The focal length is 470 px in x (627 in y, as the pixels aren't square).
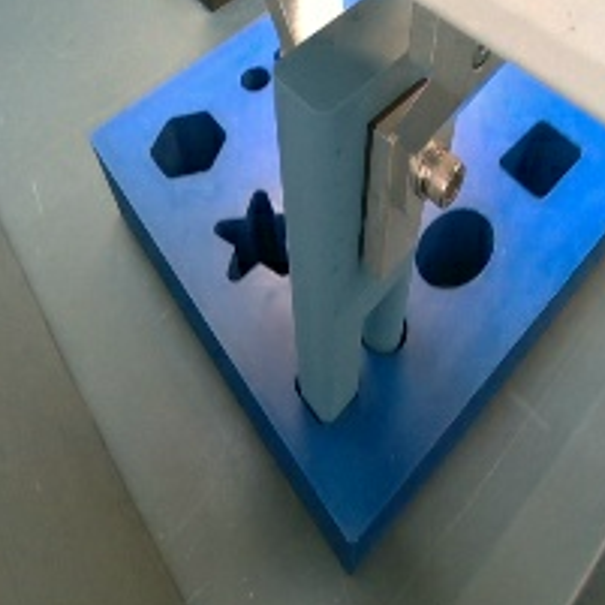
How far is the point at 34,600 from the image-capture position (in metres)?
0.176

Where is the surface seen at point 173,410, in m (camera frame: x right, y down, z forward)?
(-0.070, 0.044, 0.258)

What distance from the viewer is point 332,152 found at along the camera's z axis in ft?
0.371

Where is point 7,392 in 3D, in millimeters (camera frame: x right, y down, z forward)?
(-141, 33, 230)

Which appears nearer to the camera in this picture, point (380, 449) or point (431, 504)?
point (380, 449)

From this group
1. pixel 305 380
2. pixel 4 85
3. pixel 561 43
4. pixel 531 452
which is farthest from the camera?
pixel 4 85

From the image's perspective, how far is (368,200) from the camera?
12.8 centimetres

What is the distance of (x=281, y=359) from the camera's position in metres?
0.209

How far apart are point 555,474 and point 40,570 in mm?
232

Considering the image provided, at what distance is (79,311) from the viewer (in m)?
0.290

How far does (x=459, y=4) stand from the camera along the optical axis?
0.068m

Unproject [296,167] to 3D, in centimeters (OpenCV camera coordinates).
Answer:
(-0.1, -2.6, 12.4)

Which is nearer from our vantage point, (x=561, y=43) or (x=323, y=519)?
(x=561, y=43)

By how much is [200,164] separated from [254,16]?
16.5cm

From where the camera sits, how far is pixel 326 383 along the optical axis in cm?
18.0

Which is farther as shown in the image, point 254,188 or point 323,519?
point 254,188

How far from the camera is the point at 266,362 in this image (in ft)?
0.686

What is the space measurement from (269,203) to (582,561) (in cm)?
20.1

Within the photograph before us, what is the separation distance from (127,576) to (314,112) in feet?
0.567

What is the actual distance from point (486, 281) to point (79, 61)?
35.6cm

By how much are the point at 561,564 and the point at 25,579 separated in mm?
226

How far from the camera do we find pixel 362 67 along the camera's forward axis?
0.370 ft

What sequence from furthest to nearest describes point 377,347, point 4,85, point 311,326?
point 4,85 → point 377,347 → point 311,326
